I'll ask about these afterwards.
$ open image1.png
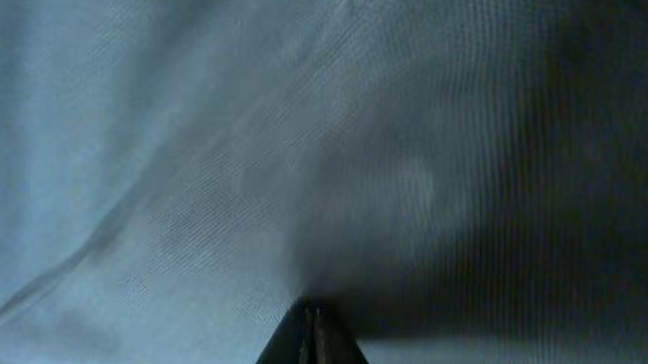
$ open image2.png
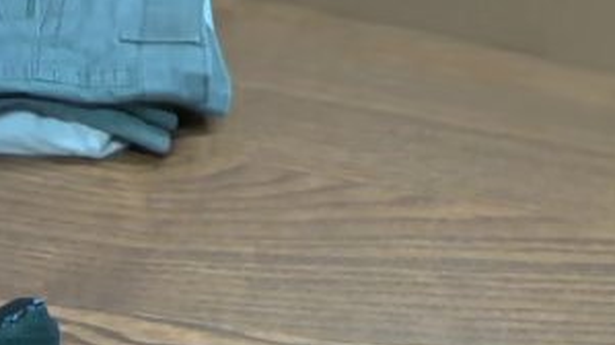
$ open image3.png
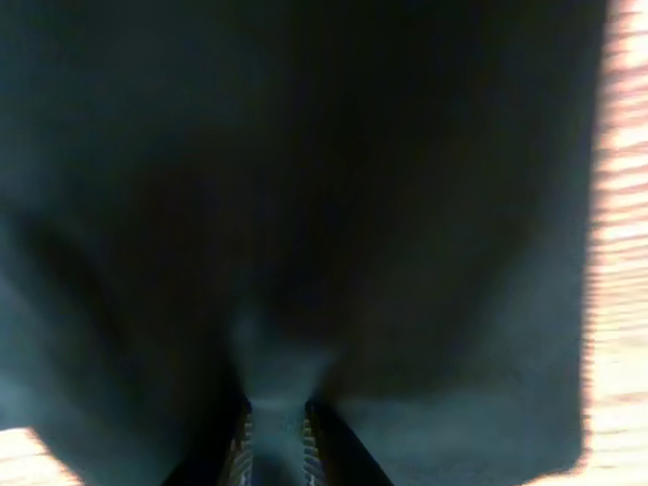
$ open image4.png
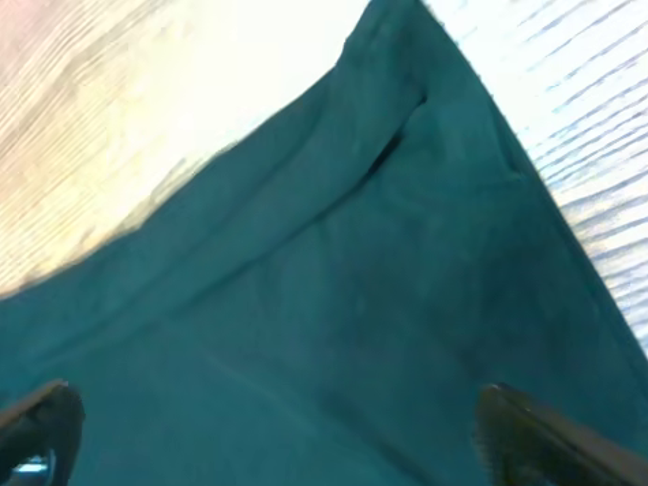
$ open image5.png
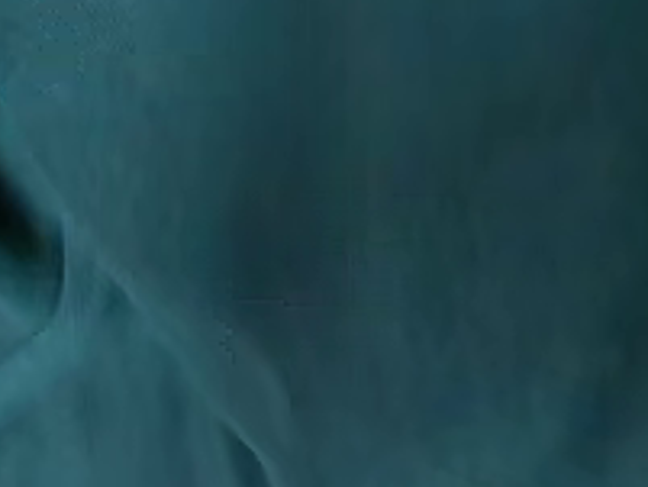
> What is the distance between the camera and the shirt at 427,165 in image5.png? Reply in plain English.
The shirt at 427,165 in image5.png sits 16.2 cm from the camera.
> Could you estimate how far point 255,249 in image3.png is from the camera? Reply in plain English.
The distance between the lens and point 255,249 in image3.png is 10.7 cm.
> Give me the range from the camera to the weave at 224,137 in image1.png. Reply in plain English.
The distance between the camera and the weave at 224,137 in image1.png comes out to 10.7 cm.
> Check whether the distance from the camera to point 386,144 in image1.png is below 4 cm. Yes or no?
No
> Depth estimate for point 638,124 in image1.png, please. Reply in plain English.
Looking through the camera, point 638,124 in image1.png is about 7.0 cm away.
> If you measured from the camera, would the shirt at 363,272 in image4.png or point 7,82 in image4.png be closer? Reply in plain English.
When the shirt at 363,272 in image4.png and point 7,82 in image4.png are compared by distance to the camera, the closer is the shirt at 363,272 in image4.png.
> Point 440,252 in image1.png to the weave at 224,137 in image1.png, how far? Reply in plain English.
The actual distance between point 440,252 in image1.png and the weave at 224,137 in image1.png is close to 5.9 cm.
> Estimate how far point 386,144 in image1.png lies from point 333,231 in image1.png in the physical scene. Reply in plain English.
The distance separating point 333,231 in image1.png and point 386,144 in image1.png is roughly 2.7 cm.
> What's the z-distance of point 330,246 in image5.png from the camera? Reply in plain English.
Relative to the camera, point 330,246 in image5.png sits at a depth of 17.0 cm.
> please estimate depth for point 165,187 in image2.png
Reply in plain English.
The distance between the camera and point 165,187 in image2.png comes out to 37.8 cm.
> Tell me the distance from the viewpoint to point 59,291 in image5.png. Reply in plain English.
The picture puts point 59,291 in image5.png at a depth of 19.7 cm.
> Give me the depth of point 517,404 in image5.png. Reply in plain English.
The distance between the lens and point 517,404 in image5.png is 17.0 cm.
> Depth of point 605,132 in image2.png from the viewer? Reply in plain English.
Along the camera's viewing axis, point 605,132 in image2.png is 51.7 cm out.
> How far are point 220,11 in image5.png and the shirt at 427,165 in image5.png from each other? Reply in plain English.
Point 220,11 in image5.png and the shirt at 427,165 in image5.png sit about 3.9 cm from each other.
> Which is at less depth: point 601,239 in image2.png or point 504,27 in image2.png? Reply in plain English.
Between point 504,27 in image2.png and point 601,239 in image2.png, the nearer to the camera turns out to be point 601,239 in image2.png.
